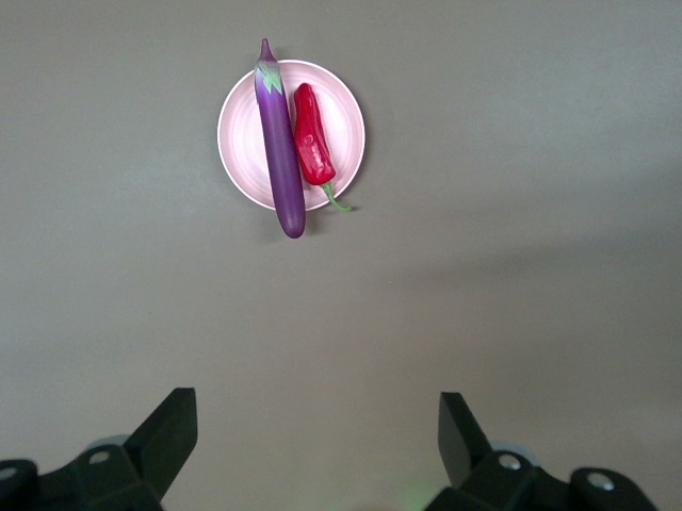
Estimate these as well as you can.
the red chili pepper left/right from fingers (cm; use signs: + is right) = -3.5
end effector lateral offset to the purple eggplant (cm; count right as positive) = -7.0
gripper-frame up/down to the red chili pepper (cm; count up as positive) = +19.2
